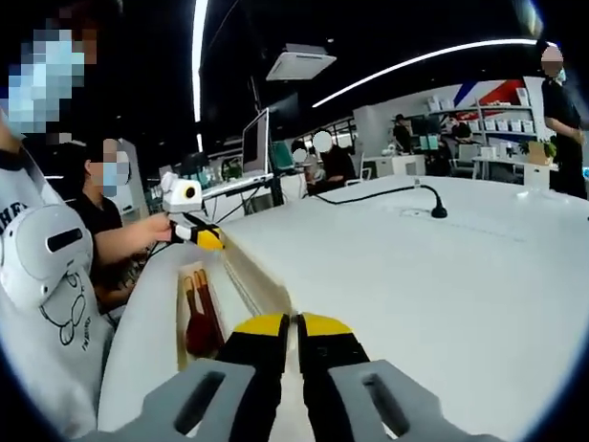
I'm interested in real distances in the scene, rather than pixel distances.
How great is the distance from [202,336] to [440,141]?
4.398m

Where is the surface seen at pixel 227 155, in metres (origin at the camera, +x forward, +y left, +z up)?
(5.112, 1.837, 1.793)

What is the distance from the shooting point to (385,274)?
22.3 centimetres

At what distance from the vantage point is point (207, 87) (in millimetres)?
2996

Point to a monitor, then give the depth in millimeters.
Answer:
(260, 140), 702 millimeters

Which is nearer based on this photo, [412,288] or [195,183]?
[412,288]

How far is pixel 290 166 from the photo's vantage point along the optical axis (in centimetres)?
186.9

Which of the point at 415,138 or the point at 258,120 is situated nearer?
the point at 258,120

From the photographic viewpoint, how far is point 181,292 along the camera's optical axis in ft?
0.815

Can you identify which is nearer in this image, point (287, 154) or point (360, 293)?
point (360, 293)

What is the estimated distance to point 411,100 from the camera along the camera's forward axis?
382.6cm

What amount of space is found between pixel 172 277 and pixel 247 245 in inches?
6.67

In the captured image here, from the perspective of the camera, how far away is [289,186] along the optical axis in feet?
6.968

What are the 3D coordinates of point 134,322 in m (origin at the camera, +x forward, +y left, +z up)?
(0.187, 0.222, -0.141)

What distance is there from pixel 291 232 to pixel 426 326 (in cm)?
34.5

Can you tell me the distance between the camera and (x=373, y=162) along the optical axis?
3.308 meters

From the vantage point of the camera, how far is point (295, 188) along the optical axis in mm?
2149

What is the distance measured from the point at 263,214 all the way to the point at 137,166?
531.4 cm
